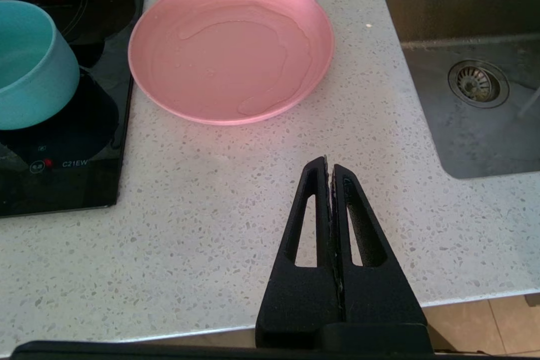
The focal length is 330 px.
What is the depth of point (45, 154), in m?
0.29
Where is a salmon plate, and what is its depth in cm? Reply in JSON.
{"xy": [231, 57], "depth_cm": 35.2}
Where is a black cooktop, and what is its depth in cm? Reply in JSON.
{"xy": [44, 175], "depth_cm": 28.6}
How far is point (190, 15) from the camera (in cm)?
37.2
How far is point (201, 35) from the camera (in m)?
0.36
